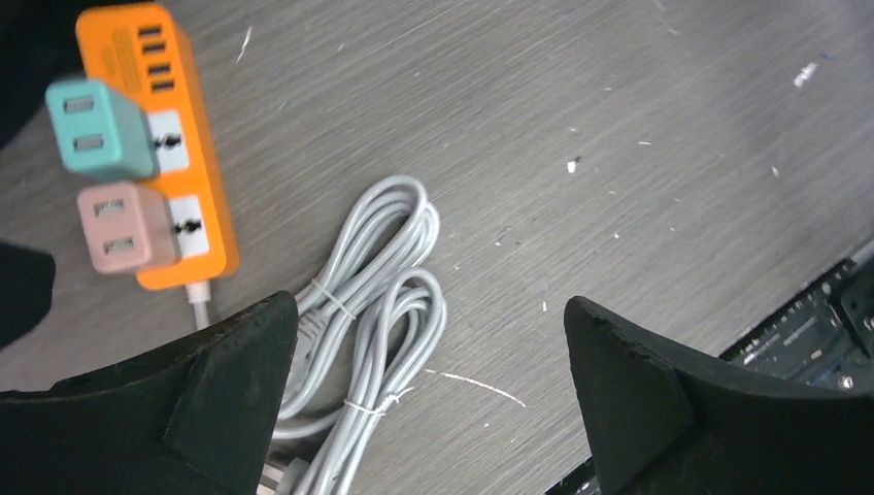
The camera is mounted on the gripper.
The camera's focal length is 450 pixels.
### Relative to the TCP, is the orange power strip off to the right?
No

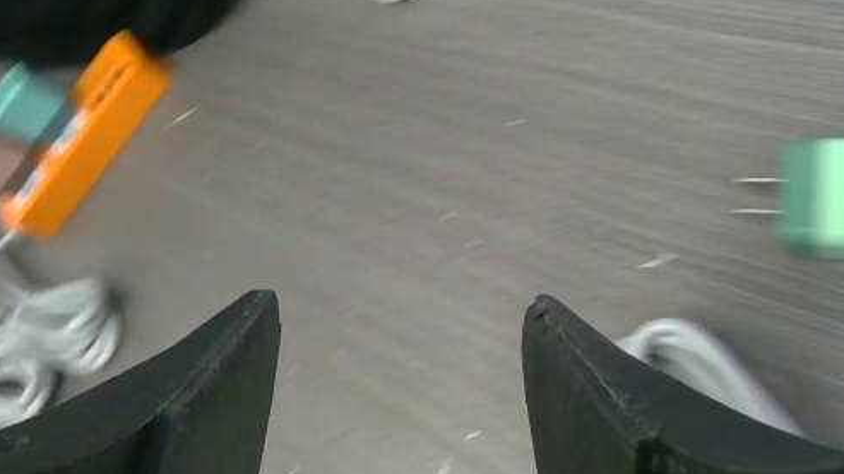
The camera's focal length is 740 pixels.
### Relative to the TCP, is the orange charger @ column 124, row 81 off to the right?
No

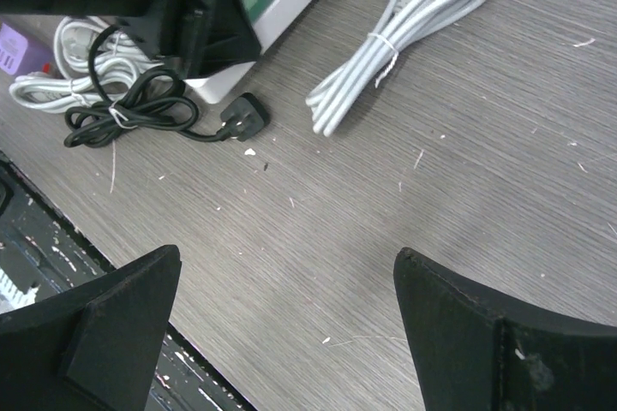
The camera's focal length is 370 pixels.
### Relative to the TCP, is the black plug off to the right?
No

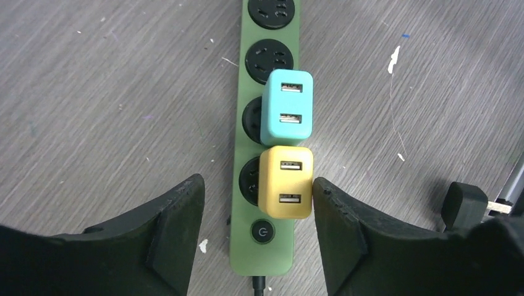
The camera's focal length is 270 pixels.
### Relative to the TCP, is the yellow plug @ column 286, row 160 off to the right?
Yes

